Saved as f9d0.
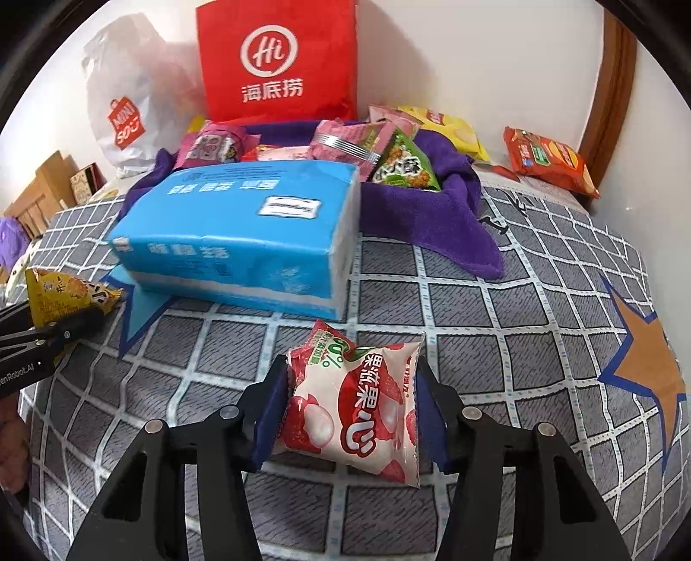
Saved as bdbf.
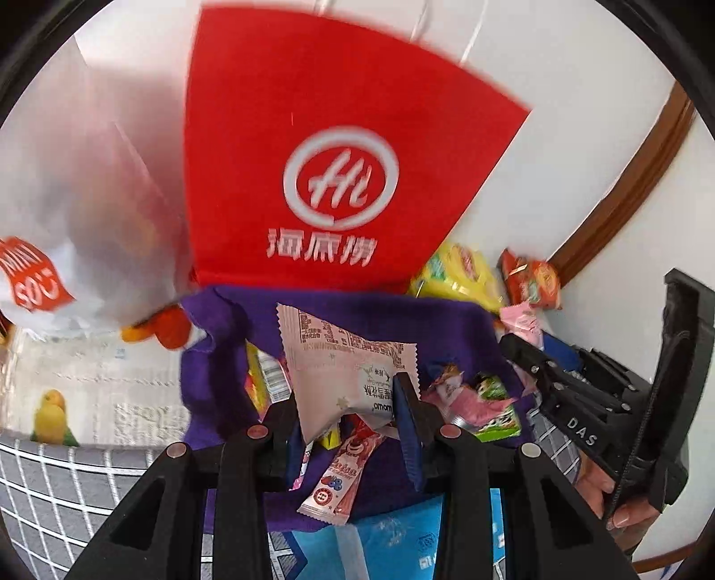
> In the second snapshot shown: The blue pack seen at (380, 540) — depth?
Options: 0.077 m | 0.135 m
0.135 m
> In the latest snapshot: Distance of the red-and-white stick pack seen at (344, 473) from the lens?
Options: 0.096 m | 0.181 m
0.181 m
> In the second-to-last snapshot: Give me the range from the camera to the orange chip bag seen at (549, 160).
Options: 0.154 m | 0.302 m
0.302 m
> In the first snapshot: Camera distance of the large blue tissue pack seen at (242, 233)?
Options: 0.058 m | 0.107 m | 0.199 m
0.107 m
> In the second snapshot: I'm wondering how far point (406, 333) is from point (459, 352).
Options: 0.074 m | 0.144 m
0.074 m
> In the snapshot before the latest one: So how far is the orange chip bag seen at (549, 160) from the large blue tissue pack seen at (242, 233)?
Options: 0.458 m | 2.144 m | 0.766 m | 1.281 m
0.458 m
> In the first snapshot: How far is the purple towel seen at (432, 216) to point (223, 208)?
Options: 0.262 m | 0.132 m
0.132 m
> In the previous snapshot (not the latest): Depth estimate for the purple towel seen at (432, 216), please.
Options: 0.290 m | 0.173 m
0.173 m
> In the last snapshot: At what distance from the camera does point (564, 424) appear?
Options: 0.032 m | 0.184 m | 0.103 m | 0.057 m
0.103 m
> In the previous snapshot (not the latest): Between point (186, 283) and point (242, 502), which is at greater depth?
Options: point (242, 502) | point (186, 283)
point (186, 283)
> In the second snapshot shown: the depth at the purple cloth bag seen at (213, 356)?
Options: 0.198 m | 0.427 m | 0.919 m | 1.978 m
0.198 m
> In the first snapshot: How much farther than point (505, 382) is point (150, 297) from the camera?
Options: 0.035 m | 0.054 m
0.035 m
